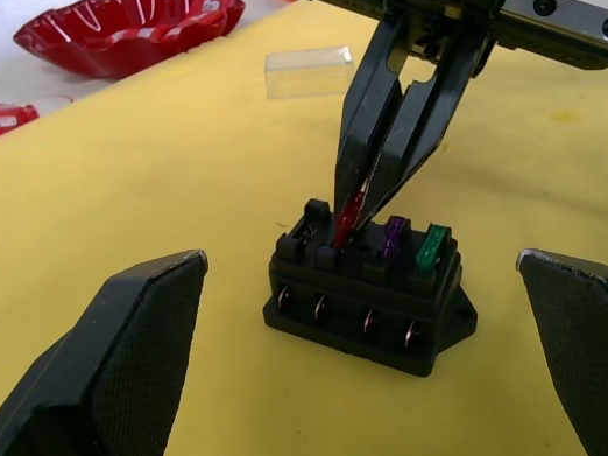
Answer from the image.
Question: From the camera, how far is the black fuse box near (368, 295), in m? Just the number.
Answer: 0.155

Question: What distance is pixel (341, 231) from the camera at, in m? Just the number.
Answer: 0.164

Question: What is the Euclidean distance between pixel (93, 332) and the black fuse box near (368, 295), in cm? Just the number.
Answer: 10.4

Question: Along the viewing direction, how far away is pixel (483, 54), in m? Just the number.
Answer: 0.151

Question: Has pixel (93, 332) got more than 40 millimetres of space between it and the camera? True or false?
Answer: True.

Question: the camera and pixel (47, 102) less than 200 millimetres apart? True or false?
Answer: False.

